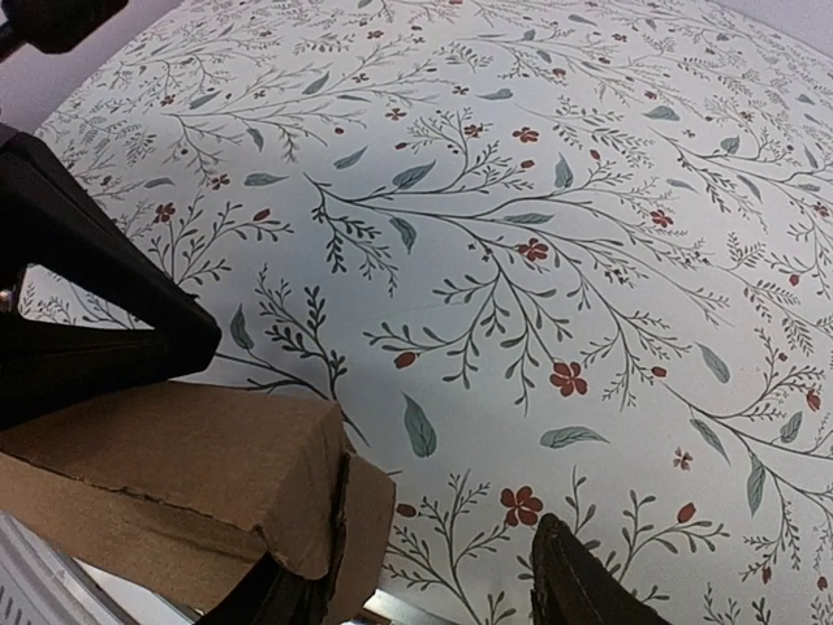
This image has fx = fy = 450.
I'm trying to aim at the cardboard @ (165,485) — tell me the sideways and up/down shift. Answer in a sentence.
To aim the arm at the cardboard, jog it 4.6 cm left and 3.1 cm up.
